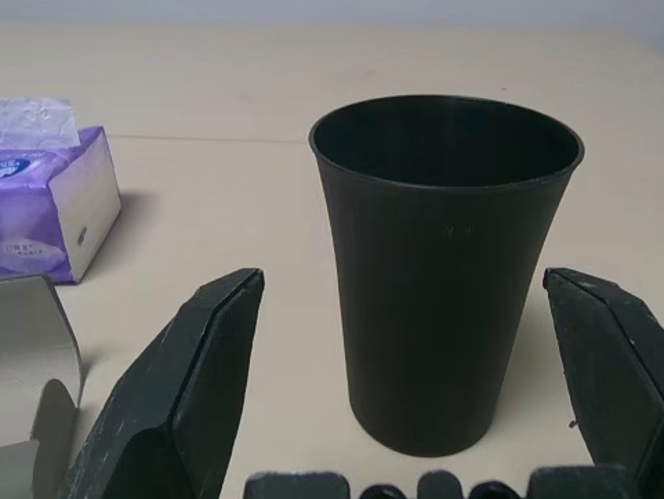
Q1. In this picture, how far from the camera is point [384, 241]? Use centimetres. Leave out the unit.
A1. 15.3

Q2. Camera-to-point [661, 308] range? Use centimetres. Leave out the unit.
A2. 27.7

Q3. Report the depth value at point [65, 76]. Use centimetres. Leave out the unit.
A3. 70.4

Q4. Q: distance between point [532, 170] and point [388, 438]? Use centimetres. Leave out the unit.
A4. 11.1

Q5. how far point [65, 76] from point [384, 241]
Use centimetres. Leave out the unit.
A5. 69.4

